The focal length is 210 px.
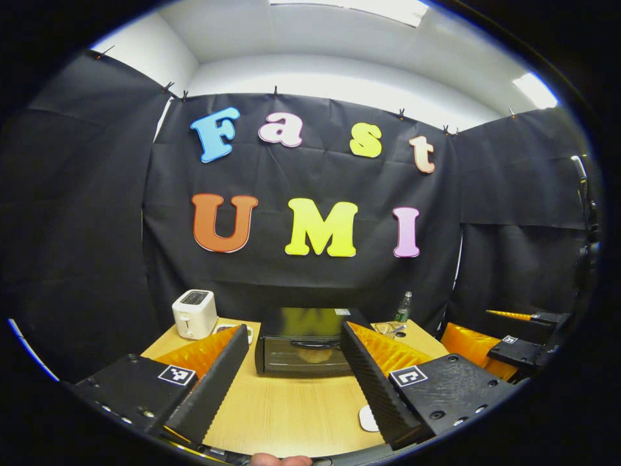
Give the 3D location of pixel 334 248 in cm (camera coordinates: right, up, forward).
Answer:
(11.1, -8.2, 93.4)

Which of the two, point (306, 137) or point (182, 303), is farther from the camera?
point (306, 137)

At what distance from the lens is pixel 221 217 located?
2.784 feet

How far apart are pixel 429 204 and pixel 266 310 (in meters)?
0.95

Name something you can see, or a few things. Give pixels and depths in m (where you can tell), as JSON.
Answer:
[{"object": "electric oven", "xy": [302, 342], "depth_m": 0.427}, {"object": "table", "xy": [289, 408]}]

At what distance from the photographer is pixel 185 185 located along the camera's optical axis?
31.42 inches

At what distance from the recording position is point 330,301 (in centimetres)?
91.0

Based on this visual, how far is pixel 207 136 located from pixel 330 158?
617 mm

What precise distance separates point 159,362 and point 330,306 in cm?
92.5

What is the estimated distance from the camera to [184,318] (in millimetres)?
516

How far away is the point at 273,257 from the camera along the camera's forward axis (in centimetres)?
88.7

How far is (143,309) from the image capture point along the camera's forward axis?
2.163 ft

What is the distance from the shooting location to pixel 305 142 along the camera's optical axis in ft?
2.97

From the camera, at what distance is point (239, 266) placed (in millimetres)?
855

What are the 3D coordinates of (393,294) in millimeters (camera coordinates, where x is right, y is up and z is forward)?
(428, -350, 954)

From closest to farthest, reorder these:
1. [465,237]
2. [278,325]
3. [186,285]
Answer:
[278,325] → [186,285] → [465,237]

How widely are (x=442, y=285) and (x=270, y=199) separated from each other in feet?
3.49

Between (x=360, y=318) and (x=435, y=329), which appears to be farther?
(x=435, y=329)
